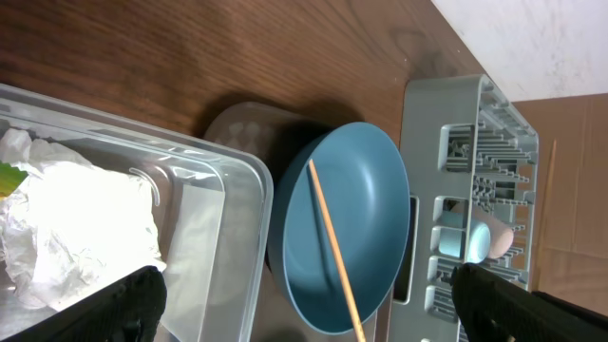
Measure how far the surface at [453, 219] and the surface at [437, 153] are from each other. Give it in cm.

approx 9.0 centimeters

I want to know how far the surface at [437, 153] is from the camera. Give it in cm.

41.3 centimeters, roughly.

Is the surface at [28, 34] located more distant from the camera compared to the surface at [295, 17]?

nope

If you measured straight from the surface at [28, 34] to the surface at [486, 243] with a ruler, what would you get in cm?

It's about 50.2 centimeters.

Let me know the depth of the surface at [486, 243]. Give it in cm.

I'd say 41.9 centimeters.

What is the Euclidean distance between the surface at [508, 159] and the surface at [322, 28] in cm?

Looks like 66.0 centimeters.

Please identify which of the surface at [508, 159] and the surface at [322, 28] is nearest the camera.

That's the surface at [322, 28].

